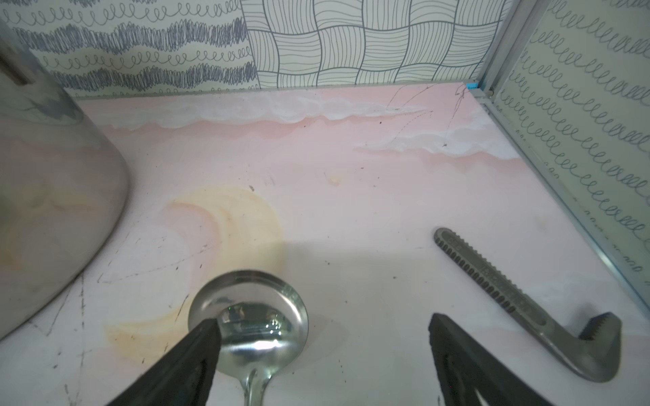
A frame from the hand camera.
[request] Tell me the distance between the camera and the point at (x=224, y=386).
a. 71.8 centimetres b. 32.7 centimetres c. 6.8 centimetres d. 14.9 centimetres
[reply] d
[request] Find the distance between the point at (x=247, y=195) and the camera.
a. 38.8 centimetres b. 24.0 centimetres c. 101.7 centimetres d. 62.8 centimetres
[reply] b
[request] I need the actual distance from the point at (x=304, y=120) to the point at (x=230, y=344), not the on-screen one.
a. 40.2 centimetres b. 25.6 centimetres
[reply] b
